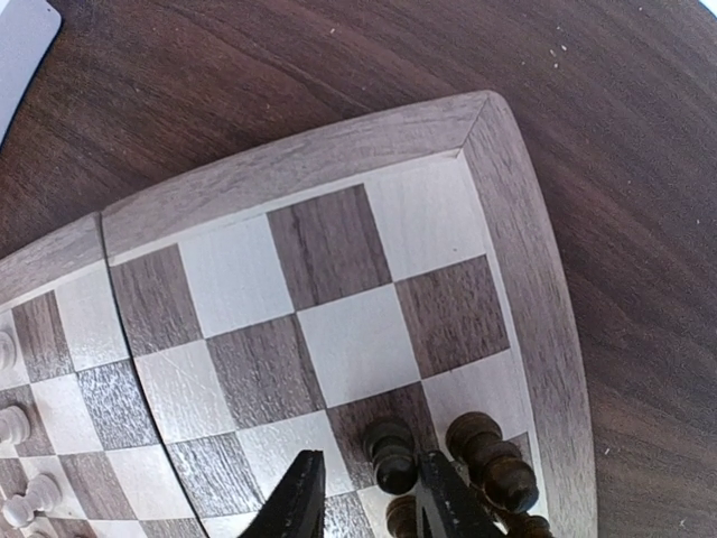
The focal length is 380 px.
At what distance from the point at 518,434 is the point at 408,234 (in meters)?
0.075

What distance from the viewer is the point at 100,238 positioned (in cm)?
10.7

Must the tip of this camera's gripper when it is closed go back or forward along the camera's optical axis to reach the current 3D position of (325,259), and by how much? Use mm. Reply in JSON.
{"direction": "forward", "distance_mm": 17}

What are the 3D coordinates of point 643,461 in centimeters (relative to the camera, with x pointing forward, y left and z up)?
(13.6, -14.0, -9.7)

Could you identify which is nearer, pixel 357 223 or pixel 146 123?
pixel 357 223

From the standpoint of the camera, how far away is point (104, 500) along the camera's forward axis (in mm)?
104

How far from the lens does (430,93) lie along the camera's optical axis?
137 mm

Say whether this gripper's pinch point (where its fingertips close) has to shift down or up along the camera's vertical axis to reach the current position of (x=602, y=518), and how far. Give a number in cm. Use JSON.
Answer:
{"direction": "down", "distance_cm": 7.2}

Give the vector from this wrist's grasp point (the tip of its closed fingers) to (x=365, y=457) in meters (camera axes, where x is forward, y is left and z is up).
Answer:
(0.016, 0.001, -0.005)

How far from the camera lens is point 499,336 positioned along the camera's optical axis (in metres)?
0.111

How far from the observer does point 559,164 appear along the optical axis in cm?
13.8

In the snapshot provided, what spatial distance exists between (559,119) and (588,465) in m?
0.139

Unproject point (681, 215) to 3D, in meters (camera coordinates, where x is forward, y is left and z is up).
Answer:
(0.140, -0.156, 0.025)

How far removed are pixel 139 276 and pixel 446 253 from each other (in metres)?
0.096

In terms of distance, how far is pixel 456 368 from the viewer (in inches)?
4.33

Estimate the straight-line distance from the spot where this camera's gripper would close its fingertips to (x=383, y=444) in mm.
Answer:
8

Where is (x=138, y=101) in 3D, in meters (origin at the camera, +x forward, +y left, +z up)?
(0.134, 0.097, 0.071)

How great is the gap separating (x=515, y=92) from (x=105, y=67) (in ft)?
0.610

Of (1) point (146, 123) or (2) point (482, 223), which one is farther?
(1) point (146, 123)

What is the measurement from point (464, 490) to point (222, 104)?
5.94 inches

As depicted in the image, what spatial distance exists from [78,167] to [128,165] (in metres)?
0.029

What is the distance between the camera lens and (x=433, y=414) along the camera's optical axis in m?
0.109

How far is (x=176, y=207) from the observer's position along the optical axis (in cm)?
10.8

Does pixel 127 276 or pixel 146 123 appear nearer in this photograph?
pixel 127 276

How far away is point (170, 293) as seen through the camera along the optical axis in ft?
0.352
